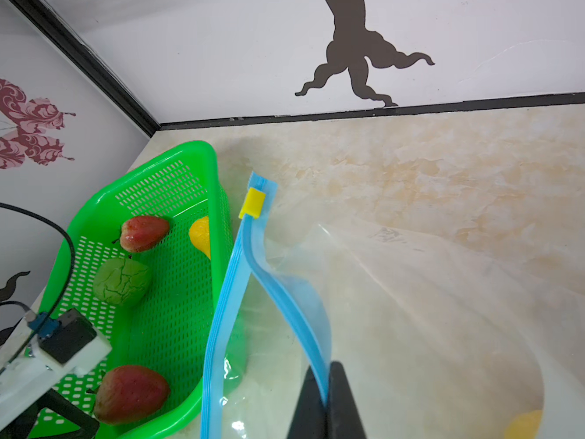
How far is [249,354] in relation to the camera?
37.2 centimetres

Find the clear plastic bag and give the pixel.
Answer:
(441,326)

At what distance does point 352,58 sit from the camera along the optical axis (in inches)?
18.61

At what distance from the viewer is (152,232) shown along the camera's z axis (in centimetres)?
53.1

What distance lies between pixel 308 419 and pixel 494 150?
40.7 centimetres

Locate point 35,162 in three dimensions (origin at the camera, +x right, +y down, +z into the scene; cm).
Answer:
(-51.9, -11.0, 66.2)

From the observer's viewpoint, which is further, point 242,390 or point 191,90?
point 191,90

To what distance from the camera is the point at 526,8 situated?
32.8 cm

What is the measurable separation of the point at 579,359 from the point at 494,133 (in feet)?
0.86

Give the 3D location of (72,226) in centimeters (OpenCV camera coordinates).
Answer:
(-35.0, 1.0, 51.9)

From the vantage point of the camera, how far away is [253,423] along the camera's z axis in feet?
1.08

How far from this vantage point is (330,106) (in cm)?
55.7

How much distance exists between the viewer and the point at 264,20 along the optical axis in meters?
0.48

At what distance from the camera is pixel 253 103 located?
63.6 centimetres

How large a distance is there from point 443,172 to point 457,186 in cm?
2.8

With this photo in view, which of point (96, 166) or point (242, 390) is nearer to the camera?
point (242, 390)

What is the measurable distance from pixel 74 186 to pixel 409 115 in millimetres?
731

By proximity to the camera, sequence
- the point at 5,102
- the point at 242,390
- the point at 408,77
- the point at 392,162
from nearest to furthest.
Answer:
1. the point at 242,390
2. the point at 392,162
3. the point at 408,77
4. the point at 5,102
